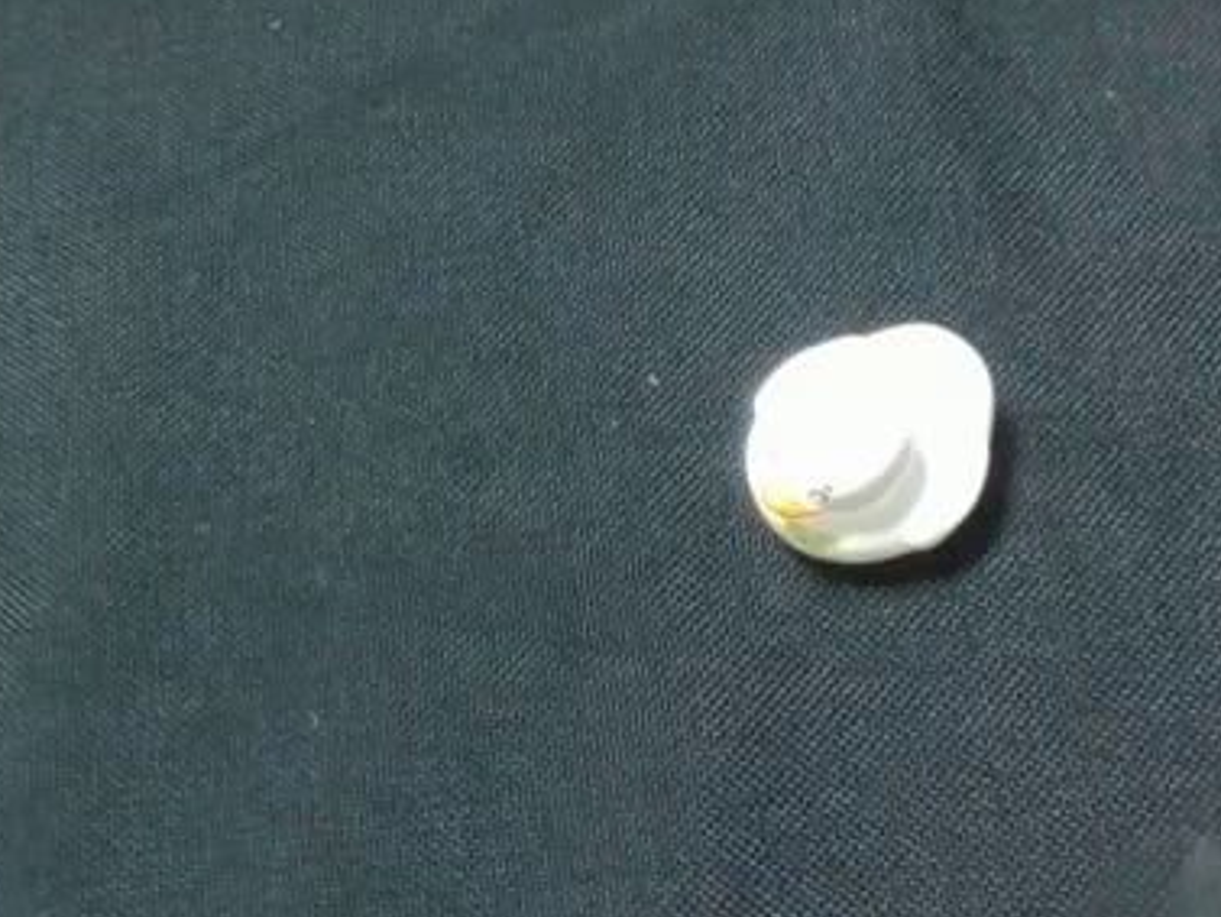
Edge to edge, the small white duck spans 50 mm.
